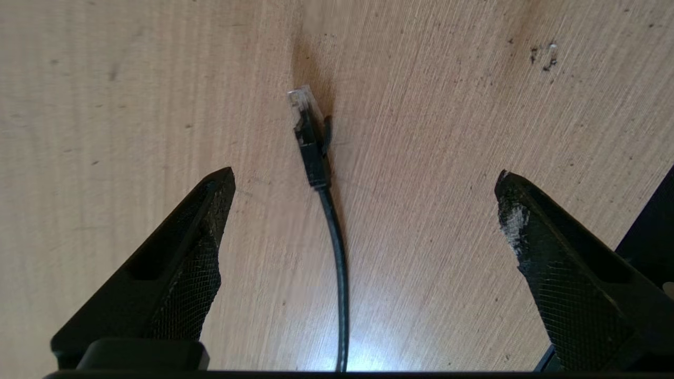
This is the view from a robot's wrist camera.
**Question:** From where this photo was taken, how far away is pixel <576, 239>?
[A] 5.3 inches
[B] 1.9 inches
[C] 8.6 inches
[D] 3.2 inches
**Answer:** [D]

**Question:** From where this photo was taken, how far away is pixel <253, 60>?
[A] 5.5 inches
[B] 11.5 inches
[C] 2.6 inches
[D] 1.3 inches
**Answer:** [A]

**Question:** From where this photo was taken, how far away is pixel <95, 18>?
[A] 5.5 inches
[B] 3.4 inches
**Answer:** [A]

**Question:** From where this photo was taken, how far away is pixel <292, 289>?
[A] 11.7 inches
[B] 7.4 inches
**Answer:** [B]

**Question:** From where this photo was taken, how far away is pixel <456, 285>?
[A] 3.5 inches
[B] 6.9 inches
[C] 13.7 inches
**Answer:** [B]

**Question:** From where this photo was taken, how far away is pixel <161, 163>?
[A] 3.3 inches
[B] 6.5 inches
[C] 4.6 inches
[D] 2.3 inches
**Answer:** [B]

